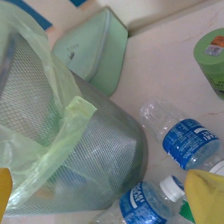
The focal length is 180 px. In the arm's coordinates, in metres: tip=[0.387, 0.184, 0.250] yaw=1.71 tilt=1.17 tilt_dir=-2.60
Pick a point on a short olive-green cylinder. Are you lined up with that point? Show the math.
Short olive-green cylinder: pixel (222, 63)
Going straight down, the gripper lands at: (217, 205)
Error right in the picture ≈ 0.070 m
Error up in the picture ≈ 0.133 m
Picture right, in the arm's axes = (cos(yaw), sin(yaw)) = (cos(1.71), sin(1.71)) = (-0.139, 0.990)
Picture up, in the arm's axes = (-sin(yaw), cos(yaw)) = (-0.990, -0.139)
Move = error right × picture right + error up × picture up = 0.070 × (-0.139, 0.990) + 0.133 × (-0.990, -0.139) = (-0.141, 0.051) m
Target = tip + move = (0.387, 0.184) + (-0.141, 0.051) = (0.246, 0.235) m
Length of the move = √((-0.141)² + 0.051²) = 0.150 m
Lined up (within 0.02 m)? 0.150 ≥ 0.02, so no
